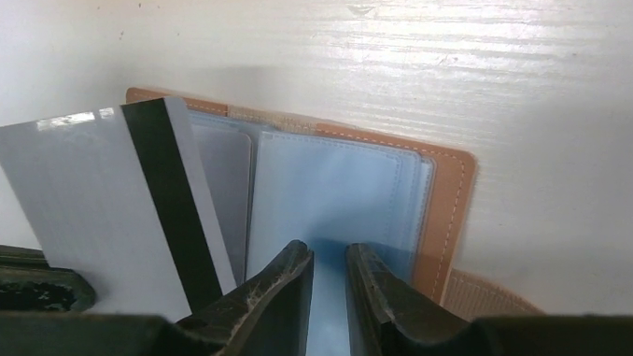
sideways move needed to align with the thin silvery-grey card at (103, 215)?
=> 7.3 cm to the left
